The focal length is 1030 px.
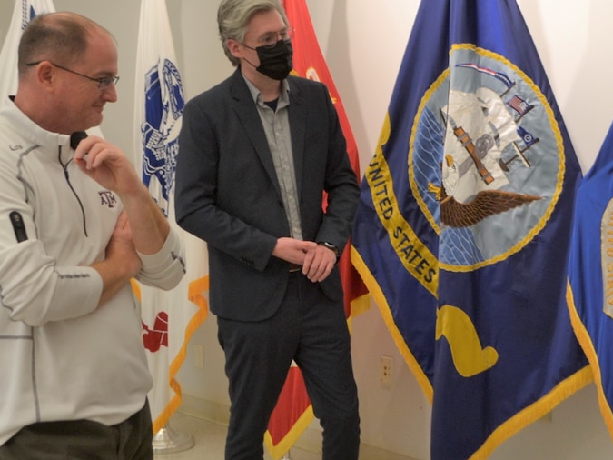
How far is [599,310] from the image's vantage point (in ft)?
9.57

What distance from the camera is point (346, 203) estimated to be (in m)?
3.20

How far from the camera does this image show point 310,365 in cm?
312

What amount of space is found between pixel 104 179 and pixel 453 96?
1.63 metres

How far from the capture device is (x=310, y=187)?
314 centimetres

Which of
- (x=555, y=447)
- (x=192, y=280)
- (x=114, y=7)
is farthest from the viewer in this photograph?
(x=114, y=7)

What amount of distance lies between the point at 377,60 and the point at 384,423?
1446 millimetres

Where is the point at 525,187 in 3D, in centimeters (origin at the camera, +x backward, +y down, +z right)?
(-315, -13, 68)

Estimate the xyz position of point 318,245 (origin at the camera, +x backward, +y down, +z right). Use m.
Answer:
(-3.01, 0.05, 0.04)

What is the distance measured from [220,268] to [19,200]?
1.34m

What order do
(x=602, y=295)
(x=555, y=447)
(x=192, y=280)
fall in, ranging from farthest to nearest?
1. (x=192, y=280)
2. (x=555, y=447)
3. (x=602, y=295)

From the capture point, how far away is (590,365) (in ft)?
9.78

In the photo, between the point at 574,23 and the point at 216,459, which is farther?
the point at 216,459

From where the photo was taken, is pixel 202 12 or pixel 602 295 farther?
pixel 202 12

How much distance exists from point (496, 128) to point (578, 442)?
1.14m

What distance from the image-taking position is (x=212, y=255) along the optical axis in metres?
3.17

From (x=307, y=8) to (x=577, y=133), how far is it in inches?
47.0

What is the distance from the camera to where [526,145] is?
3145 millimetres

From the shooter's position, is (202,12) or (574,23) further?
(202,12)

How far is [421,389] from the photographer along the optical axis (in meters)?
3.83

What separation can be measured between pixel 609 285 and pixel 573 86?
802 millimetres

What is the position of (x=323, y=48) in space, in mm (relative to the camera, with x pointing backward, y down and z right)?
(-4247, -750, 74)

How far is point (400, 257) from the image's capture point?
3.47 meters
